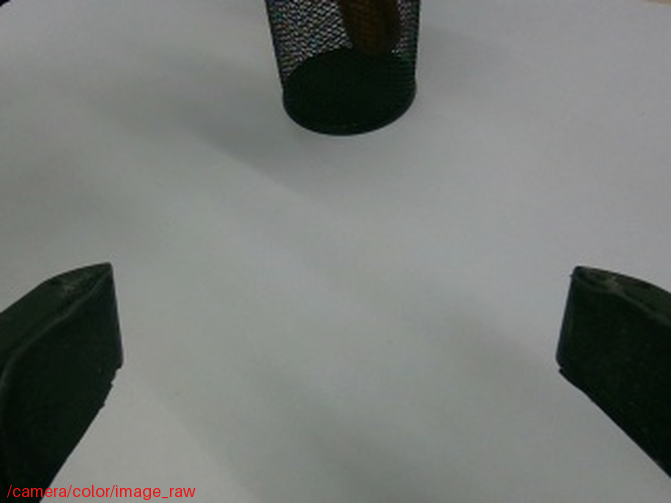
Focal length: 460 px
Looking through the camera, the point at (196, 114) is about 29.1 cm away.
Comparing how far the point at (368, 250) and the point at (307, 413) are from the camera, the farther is the point at (368, 250).
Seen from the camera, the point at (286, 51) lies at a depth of 23.8 cm.
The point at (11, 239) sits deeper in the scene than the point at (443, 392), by 6.3 cm.
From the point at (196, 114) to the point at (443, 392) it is 22.6 cm.
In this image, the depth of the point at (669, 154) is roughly 23.7 cm.
